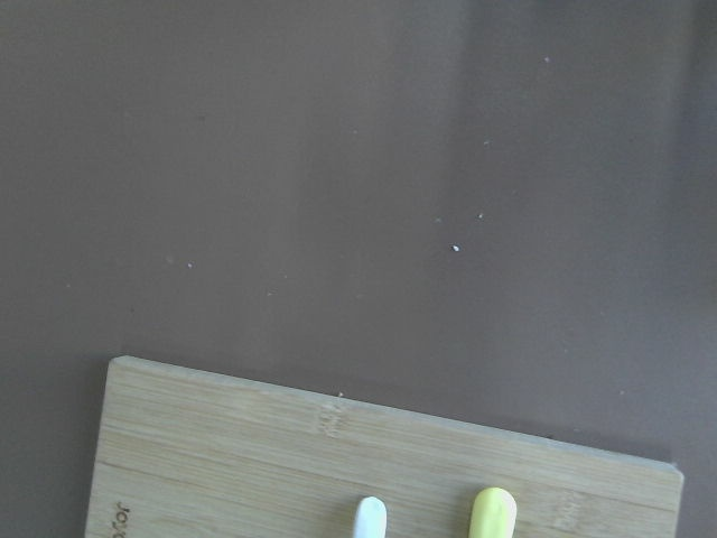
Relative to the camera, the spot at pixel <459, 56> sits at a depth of 31 cm.
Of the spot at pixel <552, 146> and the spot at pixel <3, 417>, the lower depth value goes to the spot at pixel <552, 146>.
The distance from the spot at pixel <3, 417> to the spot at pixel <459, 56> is 38 cm.
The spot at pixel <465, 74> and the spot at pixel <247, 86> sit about 14 cm from each other.
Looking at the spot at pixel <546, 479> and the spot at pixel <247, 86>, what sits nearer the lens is the spot at pixel <546, 479>.
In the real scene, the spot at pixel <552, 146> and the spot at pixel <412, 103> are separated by 8 cm, point to point.
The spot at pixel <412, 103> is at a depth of 31 cm.
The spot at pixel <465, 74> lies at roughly 30 cm from the camera.
